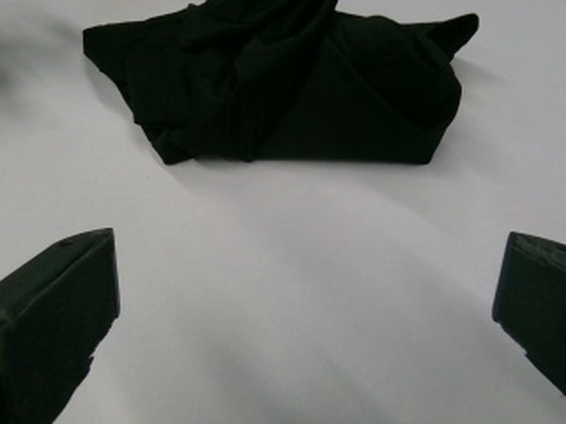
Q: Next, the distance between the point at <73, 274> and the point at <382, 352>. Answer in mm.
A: around 116 mm
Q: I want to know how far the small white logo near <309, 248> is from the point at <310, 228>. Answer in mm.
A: No small white logo in view, so I can't say.
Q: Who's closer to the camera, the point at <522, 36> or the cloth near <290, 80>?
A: the cloth near <290, 80>
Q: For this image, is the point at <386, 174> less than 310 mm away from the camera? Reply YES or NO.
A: YES
